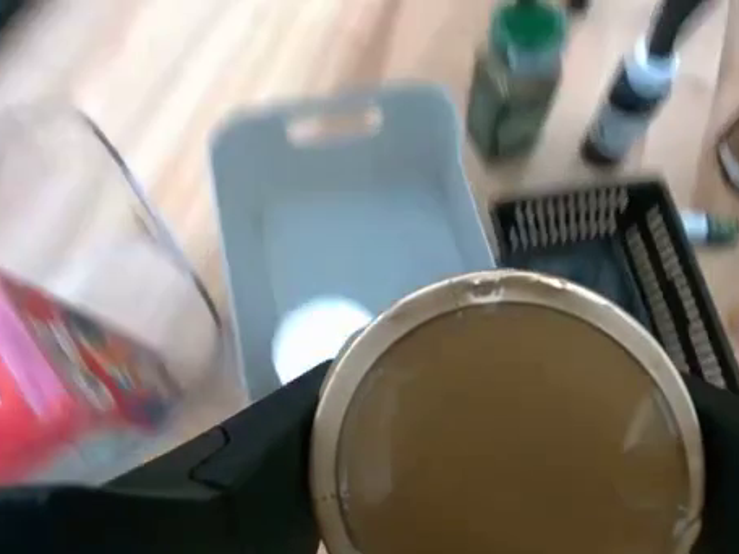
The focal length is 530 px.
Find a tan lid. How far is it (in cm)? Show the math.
Position in the image: (509, 443)
Endpoints: (315, 426), (697, 426)
Size in pixels = 697 - 315 = 382 px
Real size ≈ 5.8 cm
Distance = focal length * real size / size in pixels = 530 * 5.8 / 382 = 8.0 cm
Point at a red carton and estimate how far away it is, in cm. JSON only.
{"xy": [47, 387], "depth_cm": 18.6}
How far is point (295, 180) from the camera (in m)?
0.342
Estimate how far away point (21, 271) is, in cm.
32.7
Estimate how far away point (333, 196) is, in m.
0.357
